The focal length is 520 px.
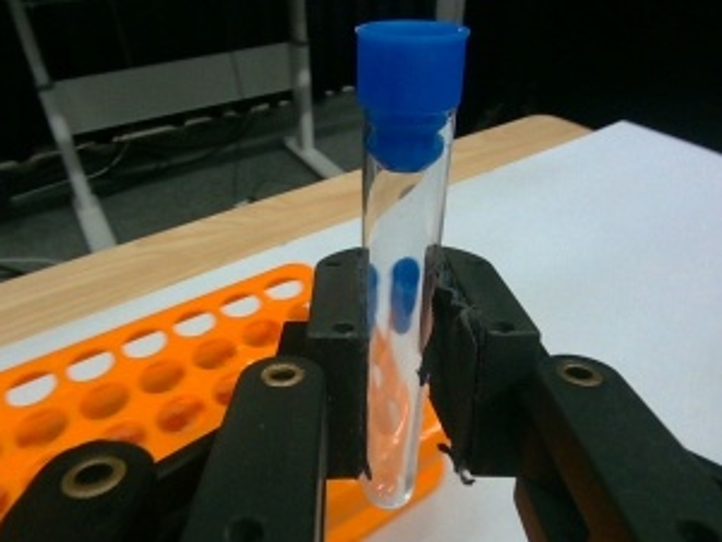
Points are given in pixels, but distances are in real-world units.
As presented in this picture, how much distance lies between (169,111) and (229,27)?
471 millimetres

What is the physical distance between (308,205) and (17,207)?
5.180 ft

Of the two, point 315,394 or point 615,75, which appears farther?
point 615,75

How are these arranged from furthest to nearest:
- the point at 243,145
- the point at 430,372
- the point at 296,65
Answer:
1. the point at 243,145
2. the point at 296,65
3. the point at 430,372

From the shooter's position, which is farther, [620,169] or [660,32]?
[660,32]

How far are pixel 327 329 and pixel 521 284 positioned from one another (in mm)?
277

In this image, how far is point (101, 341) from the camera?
0.723 ft

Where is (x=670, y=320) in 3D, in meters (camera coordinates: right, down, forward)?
(0.182, 0.029, 0.308)

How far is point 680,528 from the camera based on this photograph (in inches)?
1.91

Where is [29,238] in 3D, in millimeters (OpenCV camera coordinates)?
(-966, -94, 1491)

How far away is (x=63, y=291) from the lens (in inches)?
13.86

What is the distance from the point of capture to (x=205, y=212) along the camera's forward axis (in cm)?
160.2

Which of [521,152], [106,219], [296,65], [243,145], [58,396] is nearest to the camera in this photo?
[58,396]

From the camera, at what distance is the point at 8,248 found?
1454mm

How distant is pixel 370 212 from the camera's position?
7.4 cm

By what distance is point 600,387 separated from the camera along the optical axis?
70 millimetres

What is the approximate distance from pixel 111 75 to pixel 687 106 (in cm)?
141.5

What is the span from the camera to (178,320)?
23.3 centimetres

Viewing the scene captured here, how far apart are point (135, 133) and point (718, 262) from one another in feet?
6.743

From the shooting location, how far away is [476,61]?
56.21 inches

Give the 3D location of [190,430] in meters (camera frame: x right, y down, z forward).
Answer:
(-0.062, 0.058, 0.188)

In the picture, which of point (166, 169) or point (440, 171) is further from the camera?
point (166, 169)

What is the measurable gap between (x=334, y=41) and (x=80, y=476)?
2.397 m
